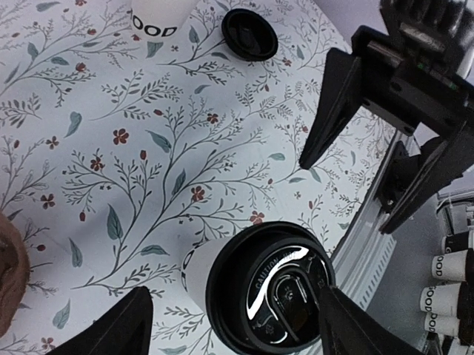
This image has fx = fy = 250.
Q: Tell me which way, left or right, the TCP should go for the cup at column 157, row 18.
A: Left, I think.
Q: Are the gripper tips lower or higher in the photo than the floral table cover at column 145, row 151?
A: In the photo, the gripper tips appear lower than the floral table cover at column 145, row 151.
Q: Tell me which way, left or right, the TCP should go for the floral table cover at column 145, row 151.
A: Left, I think.
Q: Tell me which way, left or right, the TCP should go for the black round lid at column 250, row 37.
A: Right, I think.
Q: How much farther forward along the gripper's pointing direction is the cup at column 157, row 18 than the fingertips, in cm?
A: 21.0 centimetres forward.
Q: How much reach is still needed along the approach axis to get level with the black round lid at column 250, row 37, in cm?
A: Roughly 32.7 centimetres.
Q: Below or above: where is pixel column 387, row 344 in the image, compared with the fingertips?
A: In the image, pixel column 387, row 344 is below the fingertips.
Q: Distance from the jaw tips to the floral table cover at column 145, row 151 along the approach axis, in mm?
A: Around 160 millimetres forward.
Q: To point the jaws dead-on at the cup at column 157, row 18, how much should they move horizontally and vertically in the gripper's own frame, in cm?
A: The alignment correction needed for the cup at column 157, row 18 in the gripper's own frame is 8.3 centimetres left and 13.9 centimetres up.
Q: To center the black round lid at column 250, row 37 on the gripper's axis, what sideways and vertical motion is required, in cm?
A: It's 2.2 centimetres right and 12.5 centimetres up in the gripper's frame.
